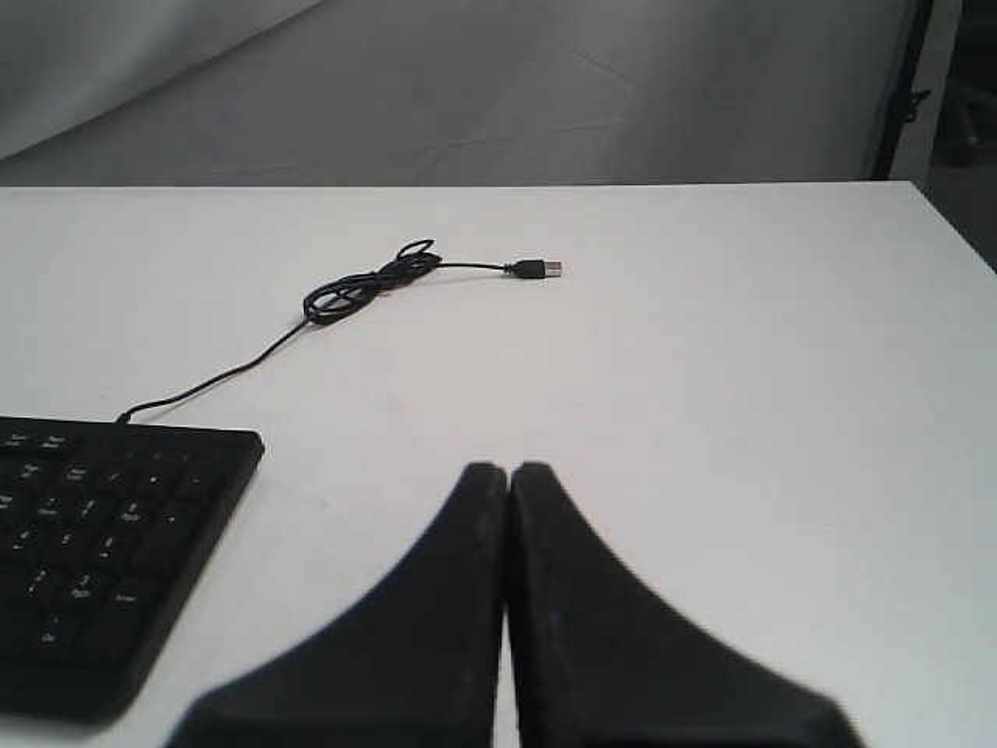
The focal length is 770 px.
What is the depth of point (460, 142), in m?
1.10
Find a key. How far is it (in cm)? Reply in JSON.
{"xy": [175, 529], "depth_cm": 32.6}
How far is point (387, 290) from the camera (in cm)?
53.2
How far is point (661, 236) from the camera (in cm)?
59.4
